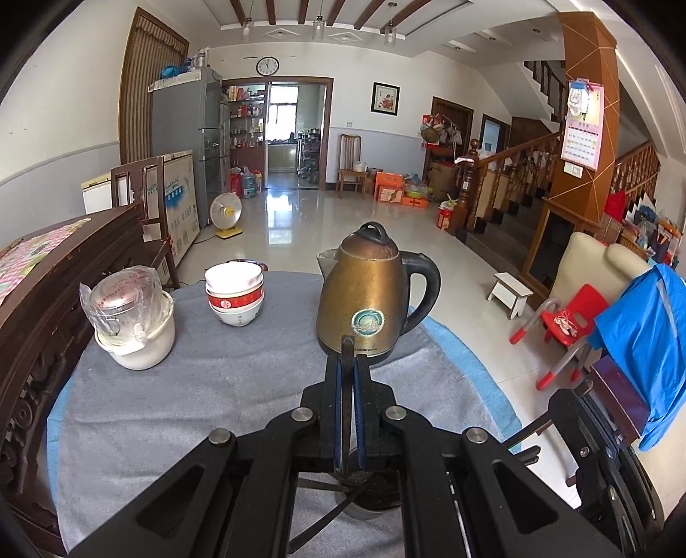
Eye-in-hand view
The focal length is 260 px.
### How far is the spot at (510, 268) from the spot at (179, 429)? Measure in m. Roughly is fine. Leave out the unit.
2.55

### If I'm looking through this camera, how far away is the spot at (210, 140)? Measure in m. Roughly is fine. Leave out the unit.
2.25

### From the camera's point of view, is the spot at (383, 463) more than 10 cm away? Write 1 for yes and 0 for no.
0

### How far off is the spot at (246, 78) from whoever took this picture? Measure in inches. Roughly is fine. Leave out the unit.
116

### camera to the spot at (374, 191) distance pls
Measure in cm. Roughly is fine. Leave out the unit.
399

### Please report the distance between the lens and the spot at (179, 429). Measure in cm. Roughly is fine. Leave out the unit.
30

